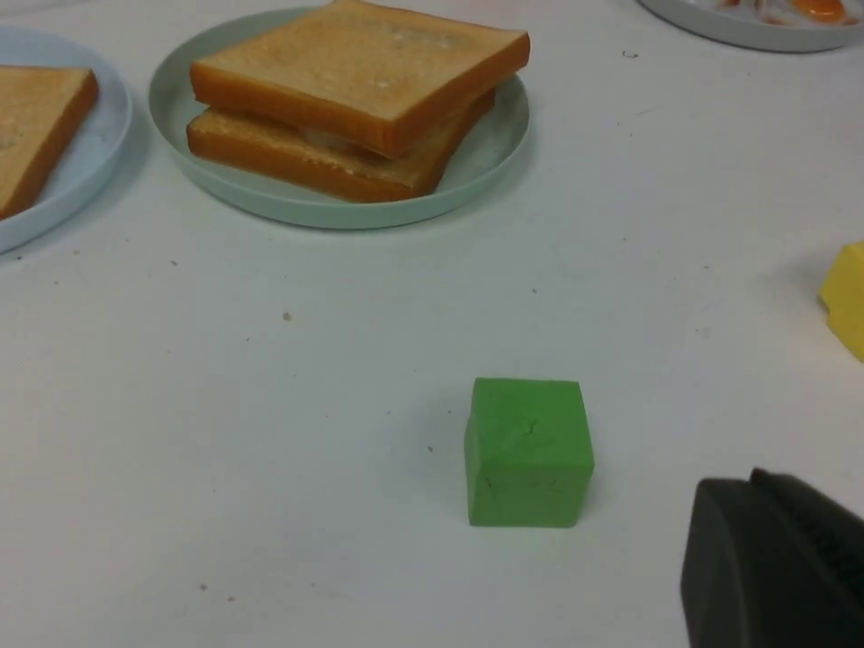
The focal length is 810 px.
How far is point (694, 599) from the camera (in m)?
0.113
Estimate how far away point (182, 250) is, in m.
0.337
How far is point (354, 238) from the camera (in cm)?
35.3
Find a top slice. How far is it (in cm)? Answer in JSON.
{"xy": [364, 70], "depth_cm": 35.9}
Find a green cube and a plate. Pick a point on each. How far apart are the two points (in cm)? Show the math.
Green cube: pixel (528, 451), depth ≈ 23.9 cm
Plate: pixel (265, 196), depth ≈ 34.0 cm
Gap across the image ≈ 13.5 cm
Depth gap = 34.0 − 23.9 = 10.1 cm
Straight-line distance = √(gap across the image² + depth gap²) = √(13.5² + 10.1²) = 16.9 cm
